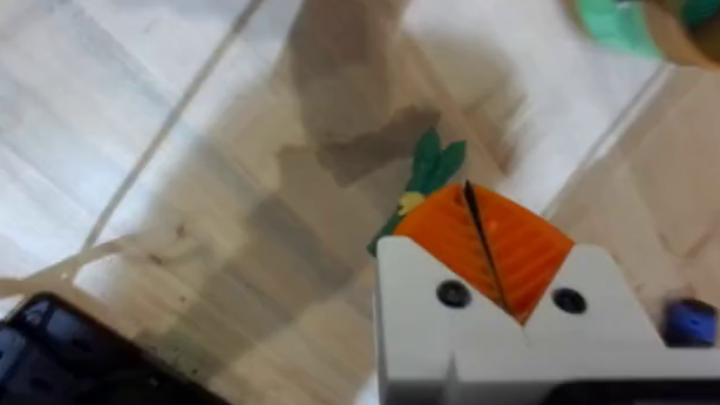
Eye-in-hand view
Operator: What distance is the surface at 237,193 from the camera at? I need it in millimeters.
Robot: 297 millimeters
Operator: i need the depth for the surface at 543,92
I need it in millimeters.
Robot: 326 millimeters
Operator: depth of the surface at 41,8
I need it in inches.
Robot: 9.4 inches
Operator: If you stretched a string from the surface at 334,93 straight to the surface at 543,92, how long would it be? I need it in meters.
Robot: 0.161 meters
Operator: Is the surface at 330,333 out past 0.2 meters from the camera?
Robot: yes
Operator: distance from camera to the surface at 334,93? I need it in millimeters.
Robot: 290 millimeters
